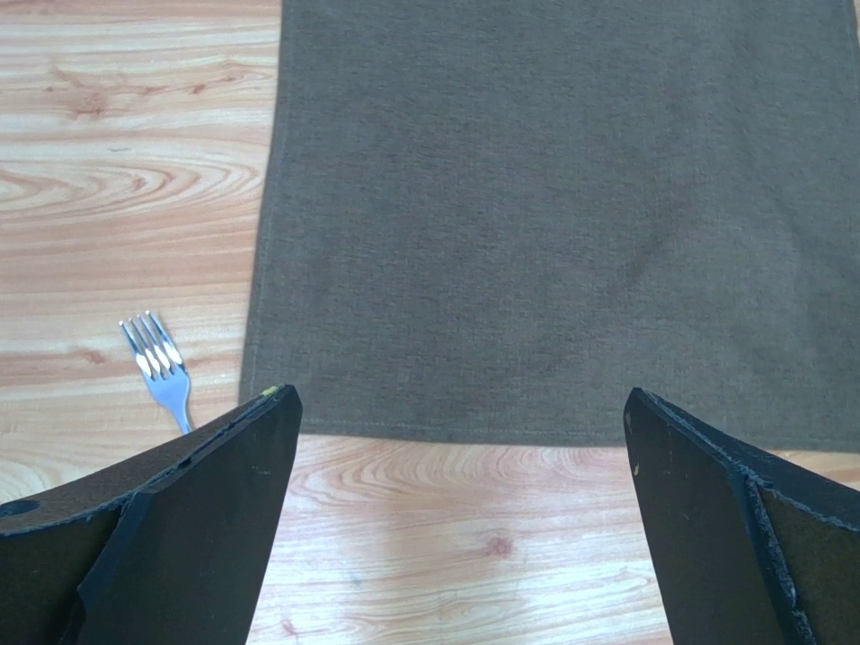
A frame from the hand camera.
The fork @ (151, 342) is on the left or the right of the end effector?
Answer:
left
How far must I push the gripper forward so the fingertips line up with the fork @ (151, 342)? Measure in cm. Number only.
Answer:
13.9
